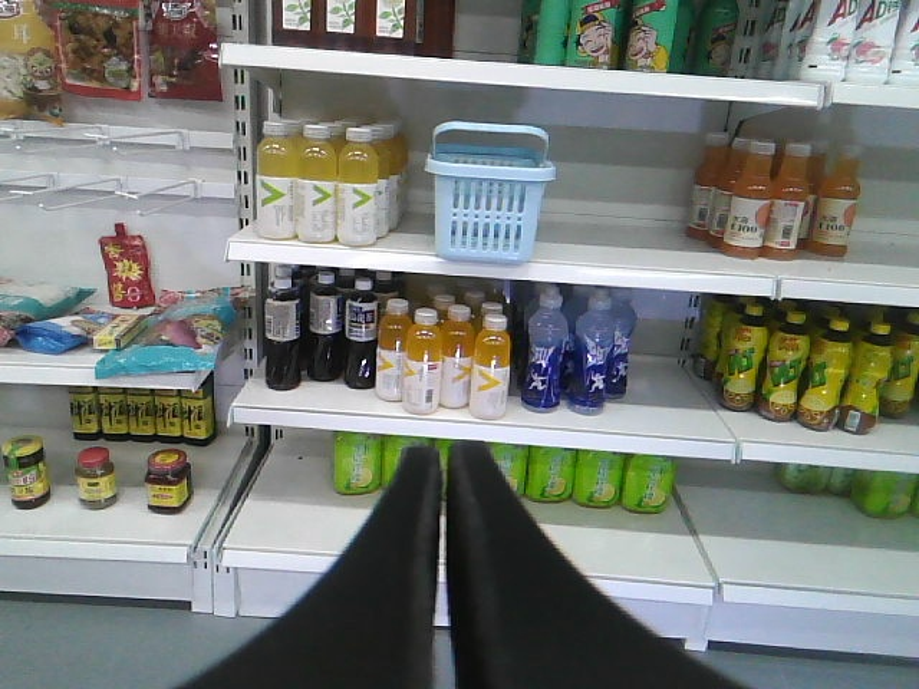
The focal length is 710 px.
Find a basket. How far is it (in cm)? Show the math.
Pixel: (488, 194)
Endpoints: (434, 189), (543, 196)
Size in pixels = √((543 - 434)² + (196 - 189)²) = 109 px
Real size ≈ 16.5 cm
Distance from the camera = focal length · real size / size in pixels = 710 · 16.5 / 109 = 107.5 cm
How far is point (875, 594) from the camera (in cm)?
124.6
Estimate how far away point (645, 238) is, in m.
1.339
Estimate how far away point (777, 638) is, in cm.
130.0
